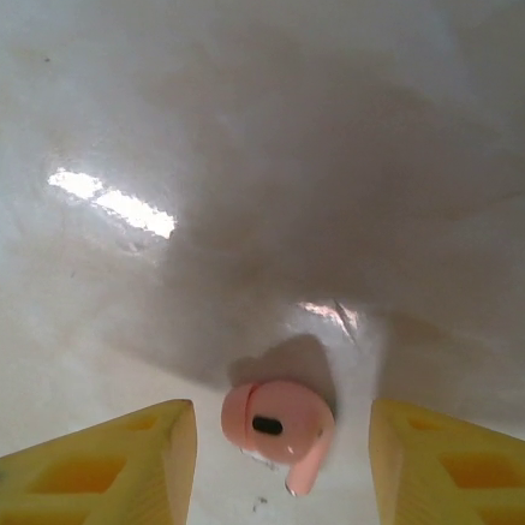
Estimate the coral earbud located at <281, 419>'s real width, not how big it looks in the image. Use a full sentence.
In reality, the coral earbud located at <281, 419> is 15 mm wide.
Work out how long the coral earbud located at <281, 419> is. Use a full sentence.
Based on the photo, the length of the coral earbud located at <281, 419> is estimated at 24 mm.
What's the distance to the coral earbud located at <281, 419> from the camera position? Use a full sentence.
The coral earbud located at <281, 419> sits 87 mm from the camera.
